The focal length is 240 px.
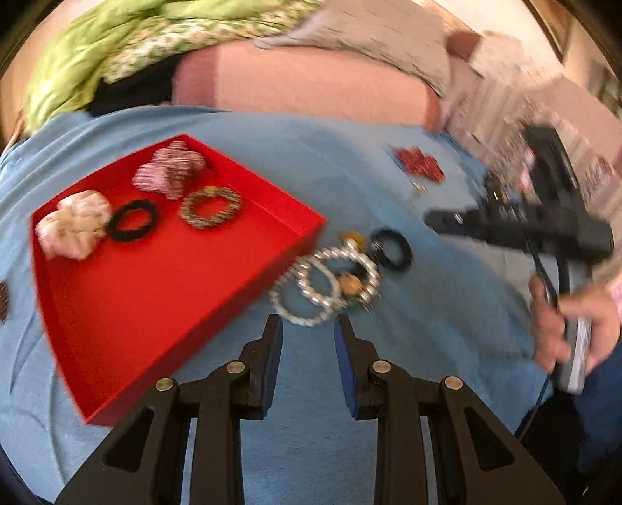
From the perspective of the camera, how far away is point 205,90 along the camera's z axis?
1.325 feet

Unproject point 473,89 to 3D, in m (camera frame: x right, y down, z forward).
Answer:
(0.553, -0.573, 0.503)

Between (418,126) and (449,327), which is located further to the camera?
(418,126)

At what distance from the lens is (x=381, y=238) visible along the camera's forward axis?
256 millimetres

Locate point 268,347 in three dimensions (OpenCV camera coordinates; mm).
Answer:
(-16, 35, 90)

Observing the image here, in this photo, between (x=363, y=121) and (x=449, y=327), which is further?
(x=363, y=121)

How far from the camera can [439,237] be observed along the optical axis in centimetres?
28.6

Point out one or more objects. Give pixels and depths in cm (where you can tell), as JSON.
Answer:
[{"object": "white scrunchie", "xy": [74, 223]}, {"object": "leopard bracelet", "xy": [212, 206]}, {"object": "plaid scrunchie", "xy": [171, 171], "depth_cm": 20.7}, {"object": "red tray", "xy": [156, 295], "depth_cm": 15.6}, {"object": "black hair tie", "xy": [131, 220]}]

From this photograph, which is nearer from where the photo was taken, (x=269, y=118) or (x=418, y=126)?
(x=269, y=118)

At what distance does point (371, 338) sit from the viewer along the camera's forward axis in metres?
0.178

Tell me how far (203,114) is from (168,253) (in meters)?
0.387

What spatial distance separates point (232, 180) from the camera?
24.9 centimetres

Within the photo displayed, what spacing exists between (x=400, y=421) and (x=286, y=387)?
0.351 feet

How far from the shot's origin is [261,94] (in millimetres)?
452

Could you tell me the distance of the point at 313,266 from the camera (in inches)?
8.43

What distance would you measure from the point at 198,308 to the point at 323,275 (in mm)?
109

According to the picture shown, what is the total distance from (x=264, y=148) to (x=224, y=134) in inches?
3.40

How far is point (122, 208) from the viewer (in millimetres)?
187
